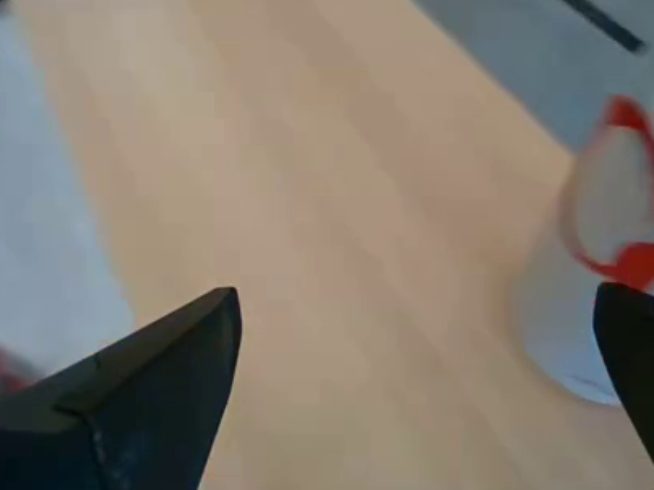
### Would you say point (31, 320) or point (143, 430) is farther from the camera?
point (31, 320)

### Find which of point (477, 477) and point (484, 279) lies farther from the camera.
point (484, 279)

### i need the depth for point (239, 474)
In centimeters, please.
19.3 centimeters

### What's the as-the-crow-flies distance from point (477, 477) to point (31, 320) (centimeters)?
32.8 centimeters

### Distance between point (239, 474) and point (143, 430) please
In centimeters, please.
13.1 centimeters

